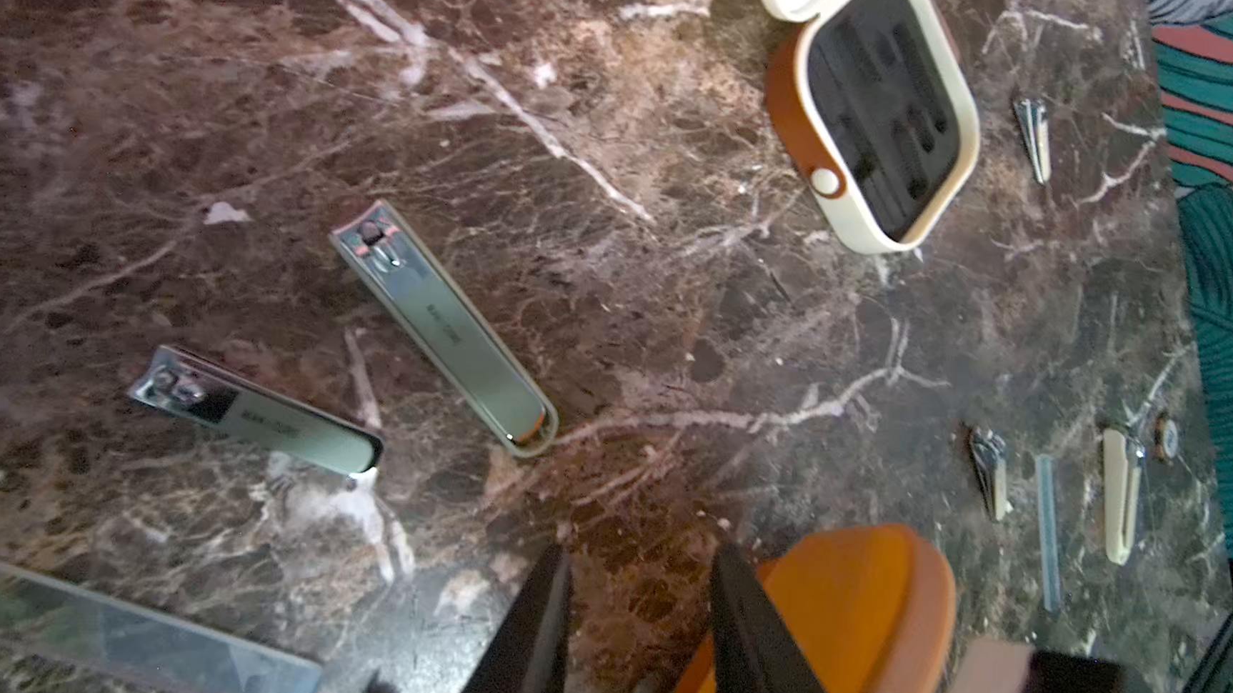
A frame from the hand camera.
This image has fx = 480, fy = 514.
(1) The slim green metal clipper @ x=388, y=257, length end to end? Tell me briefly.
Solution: close to 8.7cm
